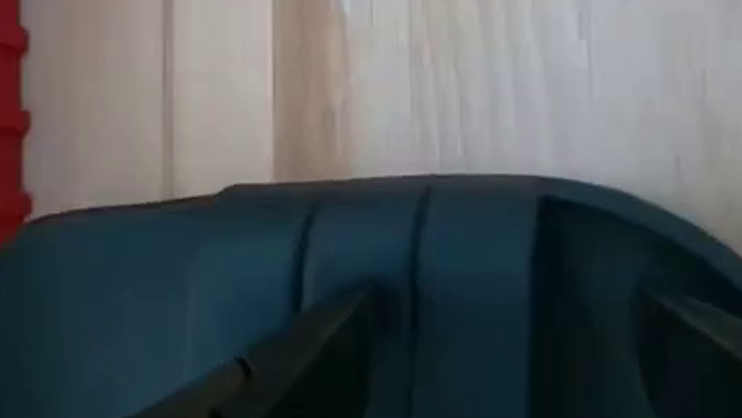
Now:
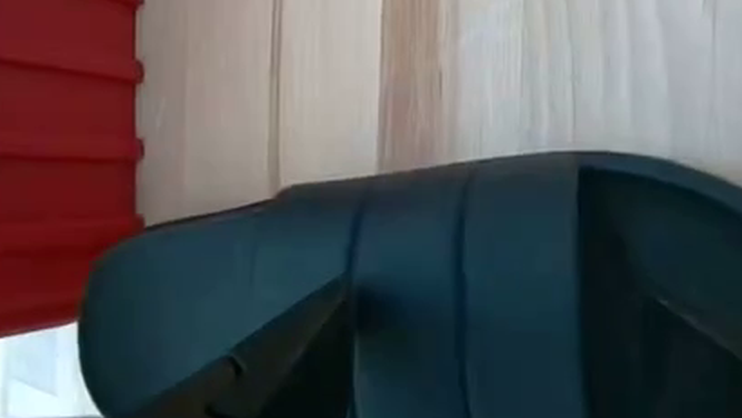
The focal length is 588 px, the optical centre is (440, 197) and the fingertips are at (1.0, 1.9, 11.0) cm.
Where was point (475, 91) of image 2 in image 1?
[367, 117]
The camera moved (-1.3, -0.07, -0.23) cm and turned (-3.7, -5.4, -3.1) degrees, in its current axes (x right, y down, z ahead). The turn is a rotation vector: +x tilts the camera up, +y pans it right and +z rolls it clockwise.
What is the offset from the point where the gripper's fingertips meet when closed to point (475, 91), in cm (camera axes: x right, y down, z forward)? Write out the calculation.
Same point in image 1: (367, 117)
Lens distortion: small
Corrected for the turn = (367, 117) rotated by (3.7, 5.4, 3.1) degrees = (428, 76)
Parallax in x = 428 - 475 = -47 px
Pixels from centre = 428 - 440 = -12 px
Depth = (focal length * move right - pixels from centre * move ahead) / parallax = (588 * (-1.3) - (-12) * (-0.23)) / (-47) = (-764.4 - 2.76) / (-47) = -767.16 / (-47) = 16.3 cm
Right of the camera = (x - centre x) * depth / focal length = (475 - 440) * 16.3 / 588 = 1.0 cm
Down from the camera = (y - centre y) * depth / focal length = (91 - 197) * 16.3 / 588 = -2.9 cm
Offset = (right, down, depth) - fingertips = (1.0, -2.9, 16.3) - (1.0, 1.9, 11.0) = (0.0, -4.8, 5.3) cm
Would the fingertips close on that exact spot? no
